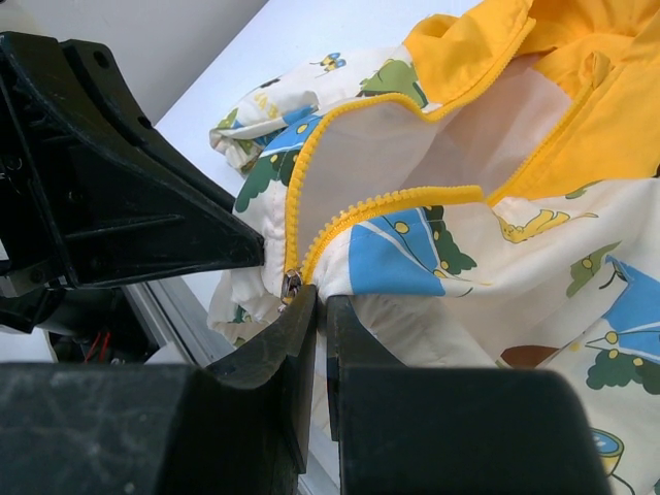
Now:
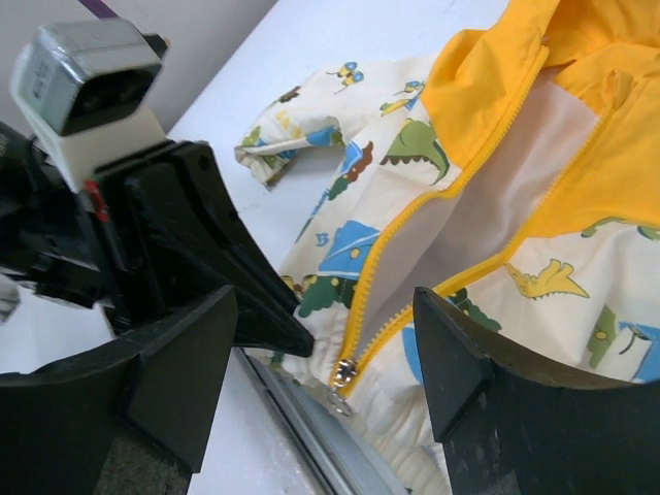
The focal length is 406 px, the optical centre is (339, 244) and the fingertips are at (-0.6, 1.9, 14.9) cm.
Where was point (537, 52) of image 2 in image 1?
[524, 21]
